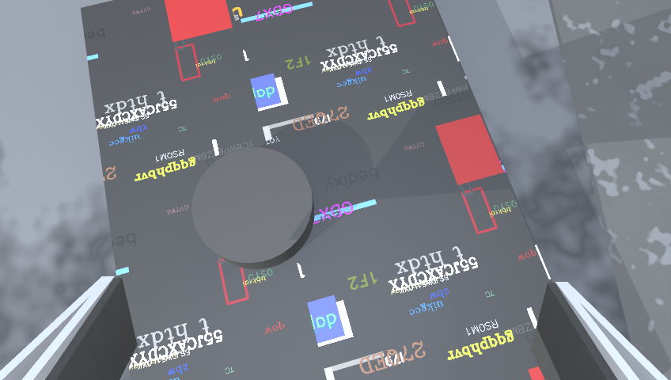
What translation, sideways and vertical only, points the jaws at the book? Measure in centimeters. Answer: right 1.2 cm and up 0.7 cm
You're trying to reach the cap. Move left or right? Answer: left
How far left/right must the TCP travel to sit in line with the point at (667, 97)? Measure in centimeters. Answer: right 11.9 cm
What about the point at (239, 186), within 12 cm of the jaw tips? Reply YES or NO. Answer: YES
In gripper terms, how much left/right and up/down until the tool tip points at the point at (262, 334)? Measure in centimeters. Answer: left 2.0 cm and down 2.9 cm
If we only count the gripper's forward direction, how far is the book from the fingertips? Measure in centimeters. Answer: 6.0 cm
